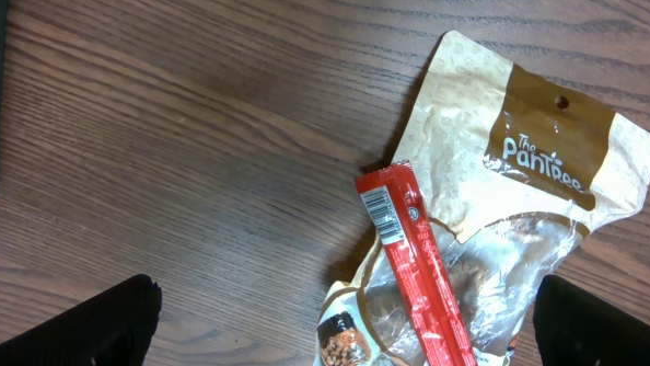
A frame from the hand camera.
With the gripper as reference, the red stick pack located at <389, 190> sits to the right.
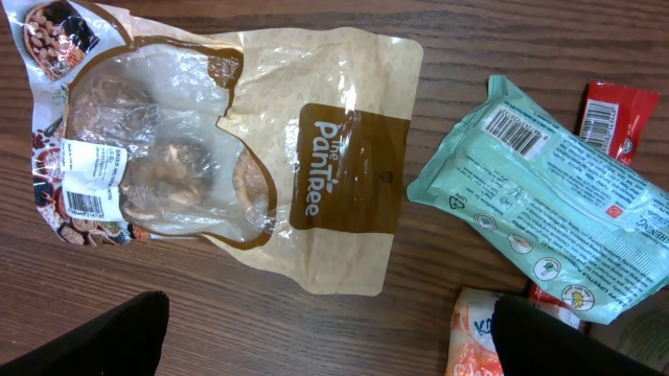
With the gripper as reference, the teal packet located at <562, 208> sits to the right.
